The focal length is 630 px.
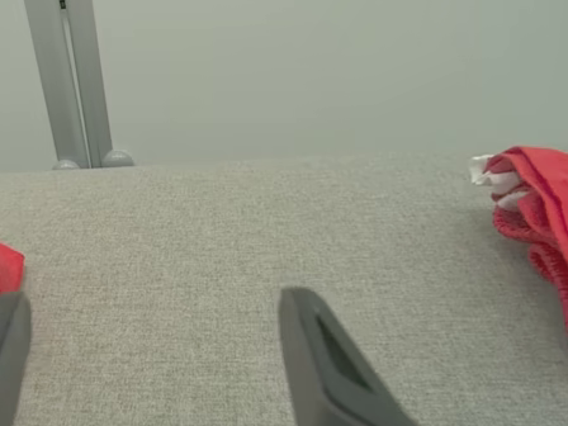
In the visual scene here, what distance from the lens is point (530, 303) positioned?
302 mm

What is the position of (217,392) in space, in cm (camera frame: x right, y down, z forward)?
(-2.5, 7.0, 24.2)

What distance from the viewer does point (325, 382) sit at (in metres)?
0.088

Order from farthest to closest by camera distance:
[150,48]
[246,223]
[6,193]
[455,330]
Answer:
[150,48] → [6,193] → [246,223] → [455,330]

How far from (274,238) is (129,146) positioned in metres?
0.484

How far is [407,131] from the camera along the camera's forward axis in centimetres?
80.3

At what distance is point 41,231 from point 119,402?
15.1 cm

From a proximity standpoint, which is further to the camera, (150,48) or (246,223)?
(150,48)

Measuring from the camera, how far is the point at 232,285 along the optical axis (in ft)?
0.997

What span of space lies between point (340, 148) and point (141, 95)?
0.817 ft

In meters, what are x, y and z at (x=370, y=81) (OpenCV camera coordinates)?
(0.094, -0.148, 0.768)

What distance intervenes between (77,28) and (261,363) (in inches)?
22.30

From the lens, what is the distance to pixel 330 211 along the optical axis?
0.376 meters

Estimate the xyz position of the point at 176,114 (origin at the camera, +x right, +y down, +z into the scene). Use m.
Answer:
(-0.129, -0.119, 0.764)

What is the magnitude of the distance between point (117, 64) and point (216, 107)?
0.420 feet

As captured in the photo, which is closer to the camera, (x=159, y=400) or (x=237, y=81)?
(x=159, y=400)

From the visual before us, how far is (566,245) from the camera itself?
0.261 meters

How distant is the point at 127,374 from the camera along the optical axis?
0.245 metres

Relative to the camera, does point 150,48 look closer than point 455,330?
No

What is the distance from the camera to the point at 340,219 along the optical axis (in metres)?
0.364

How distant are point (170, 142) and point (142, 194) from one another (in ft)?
1.295

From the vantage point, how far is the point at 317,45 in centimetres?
74.3

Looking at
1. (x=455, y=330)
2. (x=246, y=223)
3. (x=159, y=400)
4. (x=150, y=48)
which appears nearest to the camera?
(x=159, y=400)
